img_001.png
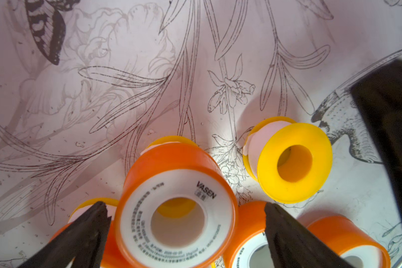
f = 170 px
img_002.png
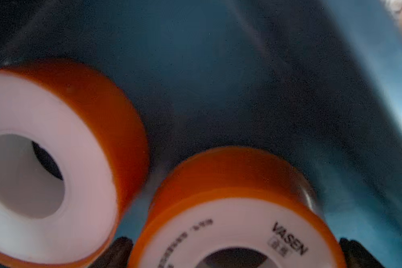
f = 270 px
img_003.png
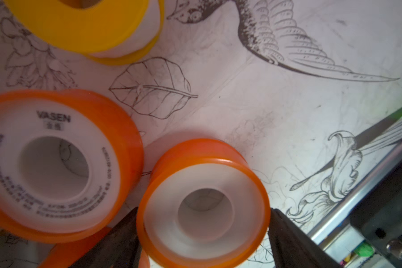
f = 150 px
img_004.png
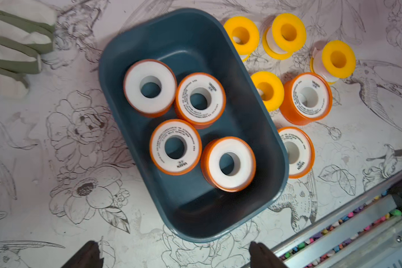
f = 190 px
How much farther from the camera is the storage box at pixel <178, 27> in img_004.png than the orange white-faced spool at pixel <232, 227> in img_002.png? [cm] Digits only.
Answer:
18.3
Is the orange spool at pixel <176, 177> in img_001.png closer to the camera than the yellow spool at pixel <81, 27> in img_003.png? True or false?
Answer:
False.
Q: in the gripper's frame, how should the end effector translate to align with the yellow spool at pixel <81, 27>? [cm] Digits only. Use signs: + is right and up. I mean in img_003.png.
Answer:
[-5.0, 9.5]
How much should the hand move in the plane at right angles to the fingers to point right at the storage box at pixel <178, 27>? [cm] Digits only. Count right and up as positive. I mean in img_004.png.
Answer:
[0.3, 10.3]
